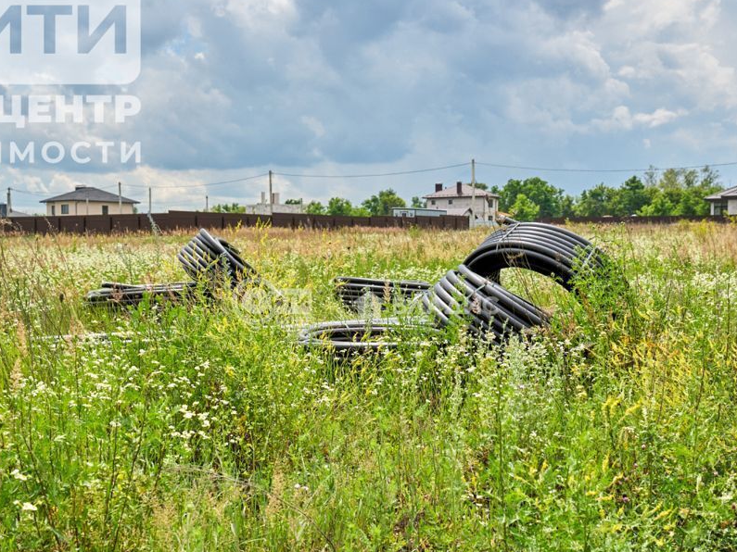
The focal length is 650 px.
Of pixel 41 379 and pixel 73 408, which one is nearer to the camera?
pixel 73 408

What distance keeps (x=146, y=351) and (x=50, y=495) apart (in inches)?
64.5

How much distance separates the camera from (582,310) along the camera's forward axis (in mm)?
5464

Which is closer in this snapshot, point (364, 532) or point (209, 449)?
point (364, 532)

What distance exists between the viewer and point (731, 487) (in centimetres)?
300

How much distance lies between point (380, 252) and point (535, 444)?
1066 centimetres

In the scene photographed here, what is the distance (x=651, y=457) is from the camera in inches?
129

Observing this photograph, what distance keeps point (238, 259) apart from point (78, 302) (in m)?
1.60

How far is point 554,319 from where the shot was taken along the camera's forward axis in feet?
17.3

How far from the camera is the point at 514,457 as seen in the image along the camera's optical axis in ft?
9.94

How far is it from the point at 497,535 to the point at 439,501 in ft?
1.05

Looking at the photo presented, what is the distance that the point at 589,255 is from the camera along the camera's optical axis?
5.85 meters

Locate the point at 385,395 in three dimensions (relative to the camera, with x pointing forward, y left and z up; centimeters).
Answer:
(432, -11, -79)

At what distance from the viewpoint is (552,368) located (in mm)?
4395

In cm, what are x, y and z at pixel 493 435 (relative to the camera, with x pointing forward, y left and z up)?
(300, -57, -73)

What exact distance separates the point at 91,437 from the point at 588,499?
6.56 feet

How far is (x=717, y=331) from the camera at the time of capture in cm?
537

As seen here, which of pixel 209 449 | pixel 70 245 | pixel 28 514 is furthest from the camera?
pixel 70 245

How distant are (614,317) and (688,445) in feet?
7.47

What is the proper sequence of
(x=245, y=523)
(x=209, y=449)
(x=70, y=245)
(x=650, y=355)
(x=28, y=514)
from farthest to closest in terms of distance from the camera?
(x=70, y=245), (x=650, y=355), (x=209, y=449), (x=245, y=523), (x=28, y=514)

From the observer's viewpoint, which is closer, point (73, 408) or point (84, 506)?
point (84, 506)

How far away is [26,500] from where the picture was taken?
7.58ft

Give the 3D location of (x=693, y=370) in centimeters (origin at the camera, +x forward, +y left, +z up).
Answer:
(422, -208, -61)
